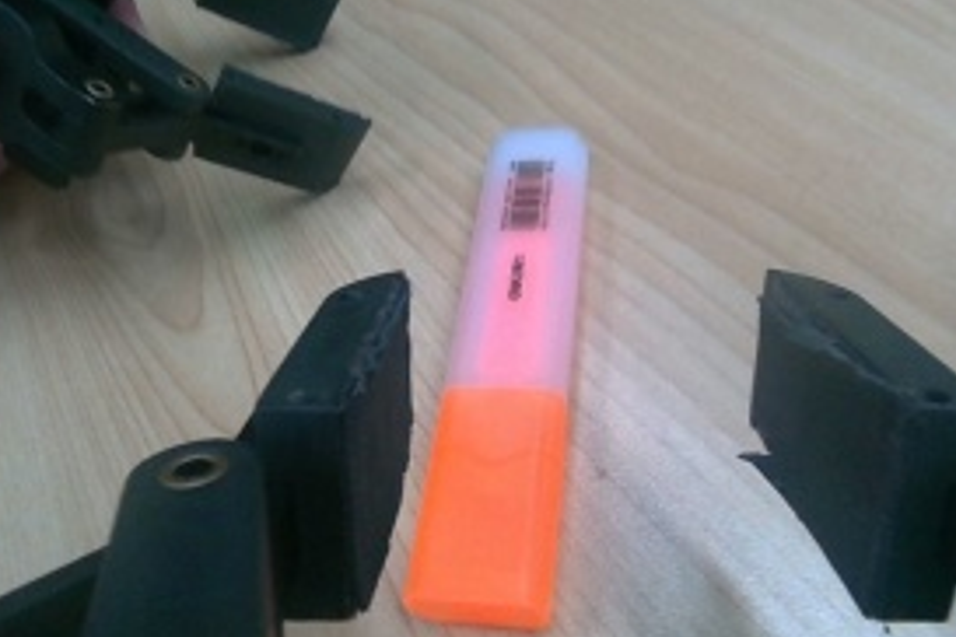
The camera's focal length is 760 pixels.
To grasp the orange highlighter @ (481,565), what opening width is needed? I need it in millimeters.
Maybe 23 mm.
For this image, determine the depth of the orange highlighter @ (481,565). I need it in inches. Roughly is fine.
It's about 5 in away.
